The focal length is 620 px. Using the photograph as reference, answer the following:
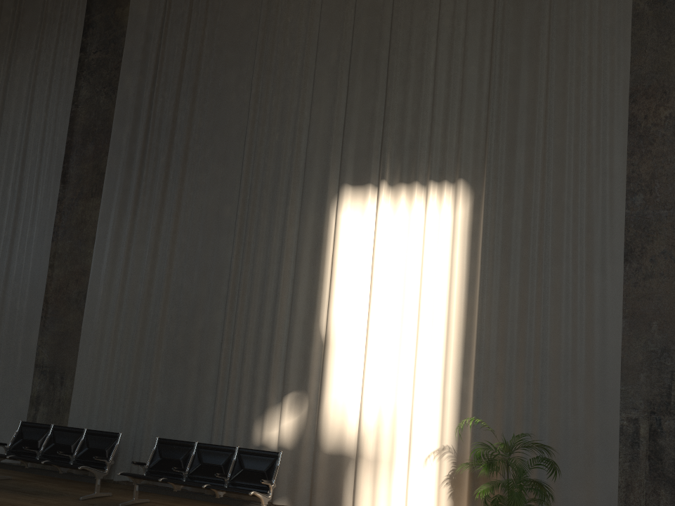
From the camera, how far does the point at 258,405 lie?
824cm

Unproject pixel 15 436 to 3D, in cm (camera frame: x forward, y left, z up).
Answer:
(857, 462, -260)

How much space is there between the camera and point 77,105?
11.1 m

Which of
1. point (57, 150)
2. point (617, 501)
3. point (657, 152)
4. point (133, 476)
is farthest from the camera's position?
point (57, 150)

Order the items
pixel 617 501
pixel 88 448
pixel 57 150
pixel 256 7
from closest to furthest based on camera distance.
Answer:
pixel 617 501, pixel 88 448, pixel 256 7, pixel 57 150

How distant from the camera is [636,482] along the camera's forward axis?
21.6ft

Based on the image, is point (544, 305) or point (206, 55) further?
point (206, 55)

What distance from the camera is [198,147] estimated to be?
9746mm

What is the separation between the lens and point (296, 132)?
9105 mm

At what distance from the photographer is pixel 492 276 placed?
24.9 ft

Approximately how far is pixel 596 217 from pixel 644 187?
2.23ft

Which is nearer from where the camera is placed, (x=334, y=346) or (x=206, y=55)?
(x=334, y=346)

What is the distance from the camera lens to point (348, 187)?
28.3 ft

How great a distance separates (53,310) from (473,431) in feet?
23.3

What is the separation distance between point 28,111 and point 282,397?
7048 millimetres

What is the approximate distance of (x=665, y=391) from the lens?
6.75 m

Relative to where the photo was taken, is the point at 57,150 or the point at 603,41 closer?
the point at 603,41

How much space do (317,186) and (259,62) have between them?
2.27m

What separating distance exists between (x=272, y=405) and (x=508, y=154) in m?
4.47

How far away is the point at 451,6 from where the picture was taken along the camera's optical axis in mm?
8800

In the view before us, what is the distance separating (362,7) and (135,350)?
595 centimetres

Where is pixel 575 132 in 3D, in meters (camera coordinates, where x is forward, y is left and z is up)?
(7.74, -2.89, 1.44)

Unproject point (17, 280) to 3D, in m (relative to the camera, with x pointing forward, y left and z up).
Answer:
(10.38, 5.36, -0.46)
